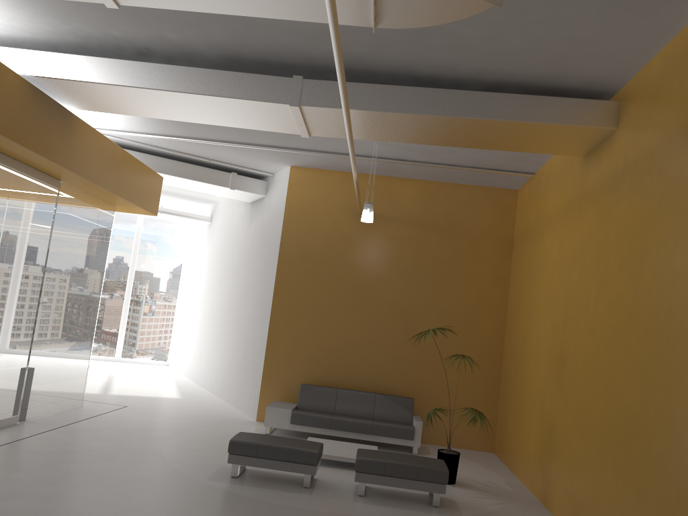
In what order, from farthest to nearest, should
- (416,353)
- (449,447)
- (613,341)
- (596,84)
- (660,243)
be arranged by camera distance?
(416,353) > (449,447) > (596,84) > (613,341) > (660,243)

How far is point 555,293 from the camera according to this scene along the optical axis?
294 inches

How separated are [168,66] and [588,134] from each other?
4490mm

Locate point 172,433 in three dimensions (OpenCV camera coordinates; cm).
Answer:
(-242, 247, 839)

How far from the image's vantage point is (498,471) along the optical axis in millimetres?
8559

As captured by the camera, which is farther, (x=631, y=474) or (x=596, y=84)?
(x=596, y=84)

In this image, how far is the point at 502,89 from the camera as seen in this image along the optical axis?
20.9 ft

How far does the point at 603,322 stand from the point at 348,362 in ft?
17.0

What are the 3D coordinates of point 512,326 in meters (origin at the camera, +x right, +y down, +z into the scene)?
(2.73, 1.10, 9.62)

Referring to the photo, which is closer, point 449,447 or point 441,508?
point 441,508

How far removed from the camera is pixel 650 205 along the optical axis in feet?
16.5

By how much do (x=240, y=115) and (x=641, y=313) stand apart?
4.61 metres

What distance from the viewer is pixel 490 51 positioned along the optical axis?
5583 mm

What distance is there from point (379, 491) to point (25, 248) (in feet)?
17.4

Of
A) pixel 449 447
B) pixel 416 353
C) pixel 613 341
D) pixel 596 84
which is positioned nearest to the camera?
pixel 613 341

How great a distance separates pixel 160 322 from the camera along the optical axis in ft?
56.9

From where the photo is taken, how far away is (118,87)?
21.0ft

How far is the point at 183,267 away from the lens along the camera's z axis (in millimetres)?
17707

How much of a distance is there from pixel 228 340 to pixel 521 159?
22.9ft

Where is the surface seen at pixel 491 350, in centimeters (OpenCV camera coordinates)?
(250, 157, 1011)

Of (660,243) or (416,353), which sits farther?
(416,353)

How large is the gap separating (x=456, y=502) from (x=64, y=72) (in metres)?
6.37

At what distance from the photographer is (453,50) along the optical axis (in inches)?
223
